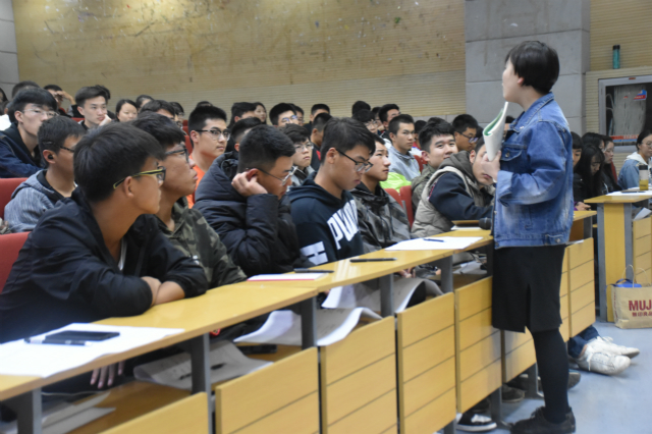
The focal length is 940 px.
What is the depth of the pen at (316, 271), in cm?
295.2
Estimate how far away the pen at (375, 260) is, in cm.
319.9
